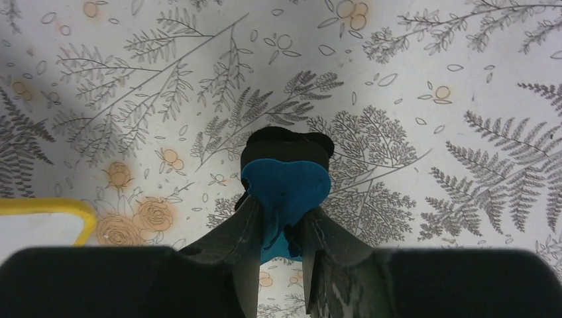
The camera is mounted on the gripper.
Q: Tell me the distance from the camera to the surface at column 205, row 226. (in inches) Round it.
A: 8 in.
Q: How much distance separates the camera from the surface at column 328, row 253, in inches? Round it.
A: 3 in.
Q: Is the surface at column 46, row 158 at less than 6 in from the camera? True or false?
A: False.
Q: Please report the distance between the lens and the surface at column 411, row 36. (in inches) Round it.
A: 6 in.
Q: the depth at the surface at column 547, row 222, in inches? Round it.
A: 7 in.
